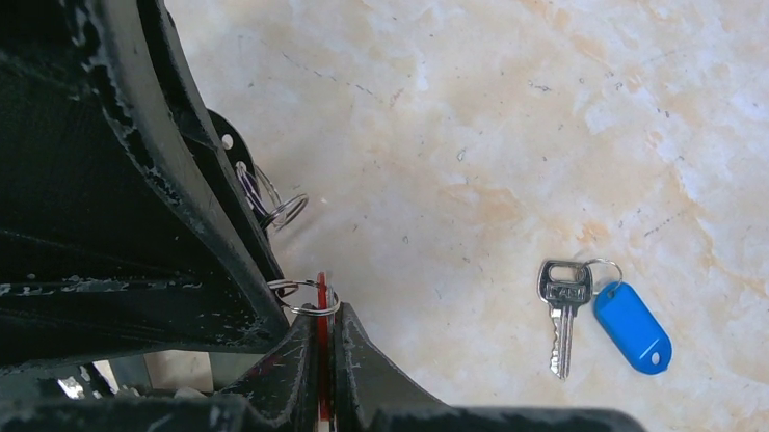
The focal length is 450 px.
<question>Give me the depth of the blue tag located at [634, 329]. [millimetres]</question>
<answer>201 millimetres</answer>
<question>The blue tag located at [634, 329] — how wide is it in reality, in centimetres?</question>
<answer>2.1 centimetres</answer>
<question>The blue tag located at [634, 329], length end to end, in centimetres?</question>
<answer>4.8 centimetres</answer>
